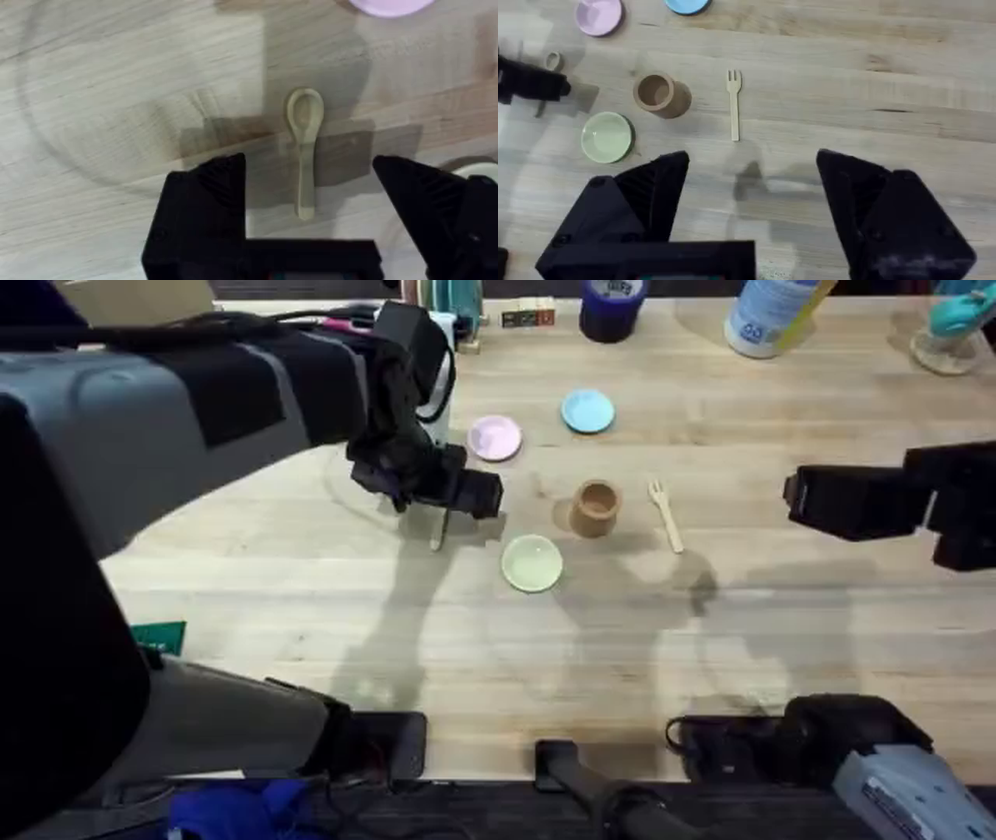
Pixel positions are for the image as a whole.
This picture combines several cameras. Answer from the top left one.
Can you tell me which is farther away, point (401, 245) or point (76, 201)? -> point (401, 245)
Could you estimate how far the wooden spoon at (303, 148) is from the camera? -> about 0.211 meters
Work out how far point (71, 118) is from the camera's viewpoint. -> about 0.192 meters
What's the straight distance from the wooden spoon at (303, 148) over to point (156, 77)? -> about 0.114 meters
Work out which of point (26, 33) and point (340, 201) is closer to the camera. -> point (26, 33)
Report the depth value at point (156, 77). -> about 0.184 meters
